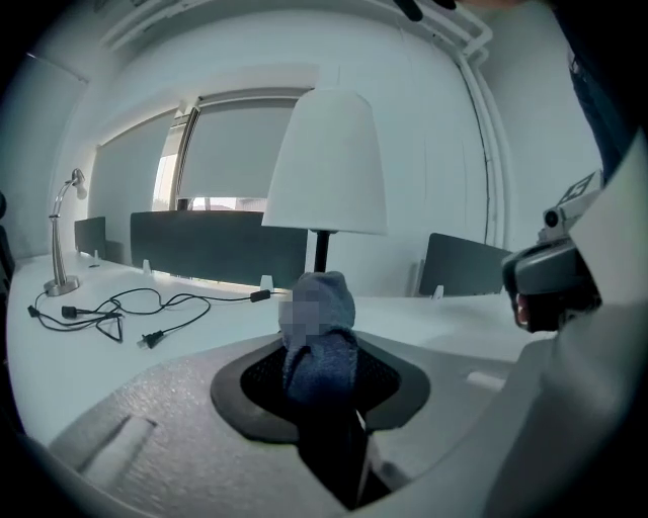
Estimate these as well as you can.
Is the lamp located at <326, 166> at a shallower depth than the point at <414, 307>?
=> Yep.
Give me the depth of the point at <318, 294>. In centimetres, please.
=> 10.0 cm.
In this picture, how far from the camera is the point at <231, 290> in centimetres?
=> 45.1 cm.
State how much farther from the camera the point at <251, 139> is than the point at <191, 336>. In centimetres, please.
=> 40.9 cm.
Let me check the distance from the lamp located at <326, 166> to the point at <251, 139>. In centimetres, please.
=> 81.7 cm.
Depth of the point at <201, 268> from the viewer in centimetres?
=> 44.4 cm.
